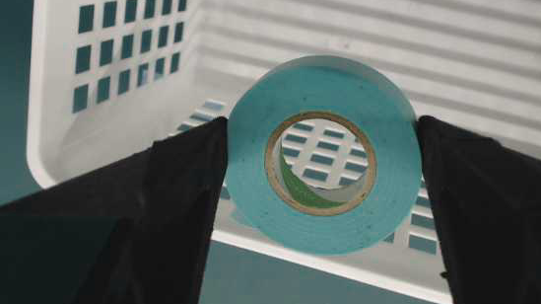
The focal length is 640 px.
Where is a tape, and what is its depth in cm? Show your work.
Location: (345, 219)
Opposite edges: (323, 56), (323, 254)
Span in pixels = 254 - 56 = 198 px
Physical span: about 5.1 cm
Depth = focal length * physical span / span in pixels = 640 * 5.1 / 198 = 16.5 cm
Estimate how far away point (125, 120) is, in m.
0.279
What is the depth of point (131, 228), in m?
0.092
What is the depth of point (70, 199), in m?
0.098
